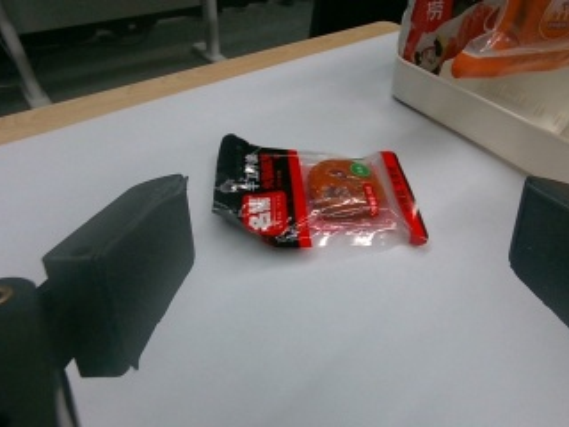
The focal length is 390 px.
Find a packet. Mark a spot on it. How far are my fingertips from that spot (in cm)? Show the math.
Where the fingertips would meet: pixel (344, 197), depth ~ 10.8 cm
Packet: pixel (306, 200), depth ~ 28.9 cm
Forward = object depth - fingertip depth = 28.9 - 10.8 = 18.1 cm
Right of the fingertips ~ -2.0 cm
Down from the fingertips ~ -0.6 cm
Distance = sqrt(forward**2 + right**2 + down**2) = sqrt(18.1**2 + (-2.0)**2 + (-0.6)**2) = 18.2 cm
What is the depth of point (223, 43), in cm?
189.7
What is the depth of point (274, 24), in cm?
215.7
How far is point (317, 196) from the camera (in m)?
0.29
